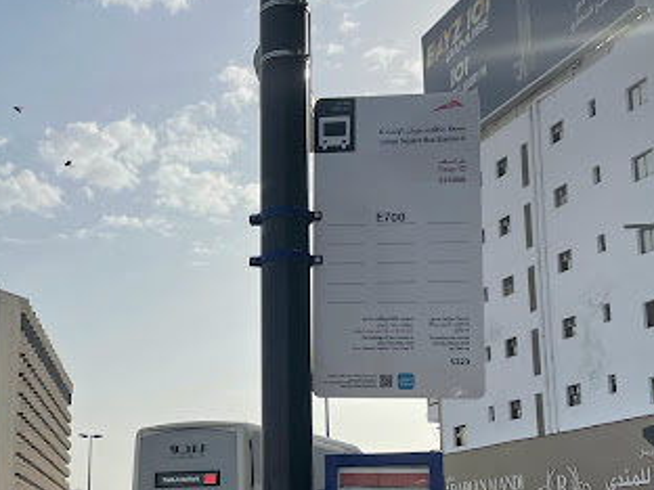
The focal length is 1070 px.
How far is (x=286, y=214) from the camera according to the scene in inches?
155

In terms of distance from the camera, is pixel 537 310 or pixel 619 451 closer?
pixel 619 451

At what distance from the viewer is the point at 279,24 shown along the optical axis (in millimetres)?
4217

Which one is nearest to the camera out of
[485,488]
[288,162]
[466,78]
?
[288,162]

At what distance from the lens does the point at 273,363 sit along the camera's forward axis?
378 cm

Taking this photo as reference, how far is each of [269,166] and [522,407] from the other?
4990cm

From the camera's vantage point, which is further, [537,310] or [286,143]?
[537,310]

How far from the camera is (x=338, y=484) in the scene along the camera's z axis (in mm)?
3868

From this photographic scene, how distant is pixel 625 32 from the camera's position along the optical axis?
52.3m

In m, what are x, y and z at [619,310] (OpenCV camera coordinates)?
(12.08, 2.86, 46.65)

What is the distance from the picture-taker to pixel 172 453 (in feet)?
64.1

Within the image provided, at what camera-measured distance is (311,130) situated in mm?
4291

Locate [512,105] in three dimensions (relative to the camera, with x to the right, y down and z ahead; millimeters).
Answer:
(9448, -7102, 58381)

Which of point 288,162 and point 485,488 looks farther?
point 485,488

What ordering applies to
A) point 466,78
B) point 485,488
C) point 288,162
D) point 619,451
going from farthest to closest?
point 466,78, point 485,488, point 619,451, point 288,162

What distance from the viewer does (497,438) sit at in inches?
2109

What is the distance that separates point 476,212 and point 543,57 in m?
54.3

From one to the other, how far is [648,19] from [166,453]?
125 feet

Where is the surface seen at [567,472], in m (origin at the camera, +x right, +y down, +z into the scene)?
(10.01, 9.61, 45.93)

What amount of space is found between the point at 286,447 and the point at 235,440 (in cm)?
1583

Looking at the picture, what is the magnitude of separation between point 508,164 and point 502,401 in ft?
39.2

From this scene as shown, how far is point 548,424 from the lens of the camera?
165 feet

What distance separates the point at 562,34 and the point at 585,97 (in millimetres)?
5992
